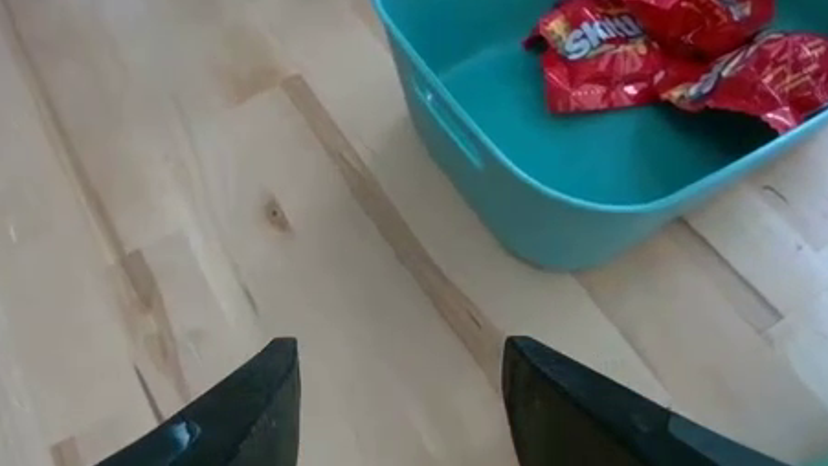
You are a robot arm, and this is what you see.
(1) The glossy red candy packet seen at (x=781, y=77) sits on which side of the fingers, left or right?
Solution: right
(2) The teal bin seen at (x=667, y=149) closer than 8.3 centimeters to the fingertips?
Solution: no
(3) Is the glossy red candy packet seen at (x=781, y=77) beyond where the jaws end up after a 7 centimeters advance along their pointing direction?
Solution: yes
